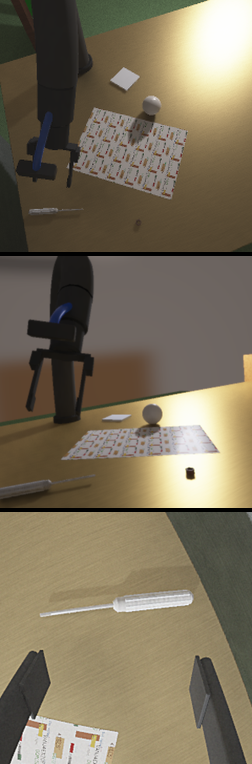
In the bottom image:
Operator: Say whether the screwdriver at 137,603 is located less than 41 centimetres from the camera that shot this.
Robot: Yes.
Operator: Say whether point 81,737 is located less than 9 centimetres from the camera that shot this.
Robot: No.
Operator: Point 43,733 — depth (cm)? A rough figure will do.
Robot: ~21 centimetres.
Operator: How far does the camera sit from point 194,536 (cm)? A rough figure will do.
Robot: ~52 centimetres.
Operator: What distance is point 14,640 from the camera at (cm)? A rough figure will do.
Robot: ~21 centimetres.
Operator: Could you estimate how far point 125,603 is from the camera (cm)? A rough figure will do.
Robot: ~21 centimetres.
